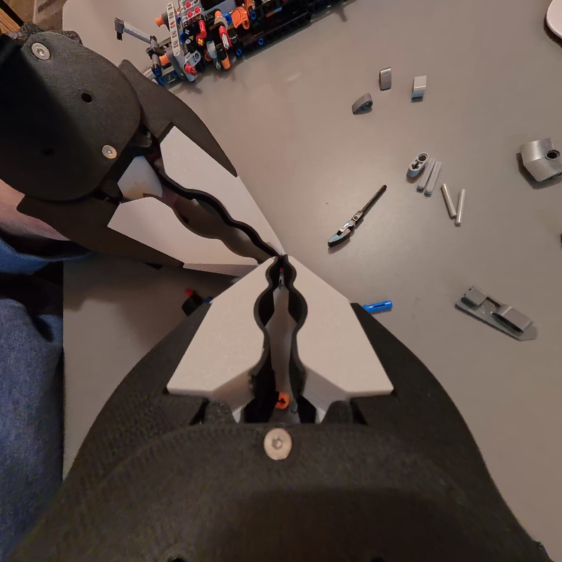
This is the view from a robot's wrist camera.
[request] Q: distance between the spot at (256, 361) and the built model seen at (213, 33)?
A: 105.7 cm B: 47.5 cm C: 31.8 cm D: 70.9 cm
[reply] C
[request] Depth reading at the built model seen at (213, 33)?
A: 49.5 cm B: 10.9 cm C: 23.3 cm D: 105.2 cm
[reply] C
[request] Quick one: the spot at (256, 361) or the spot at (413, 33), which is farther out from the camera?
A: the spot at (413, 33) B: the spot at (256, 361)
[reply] A
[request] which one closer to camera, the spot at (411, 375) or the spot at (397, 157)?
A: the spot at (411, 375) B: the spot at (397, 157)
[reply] A
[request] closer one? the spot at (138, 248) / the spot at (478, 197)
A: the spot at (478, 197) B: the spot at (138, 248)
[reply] B
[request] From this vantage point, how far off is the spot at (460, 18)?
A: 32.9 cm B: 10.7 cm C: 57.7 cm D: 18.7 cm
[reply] D
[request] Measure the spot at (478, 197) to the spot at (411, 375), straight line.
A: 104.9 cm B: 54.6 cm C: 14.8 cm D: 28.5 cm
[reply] C
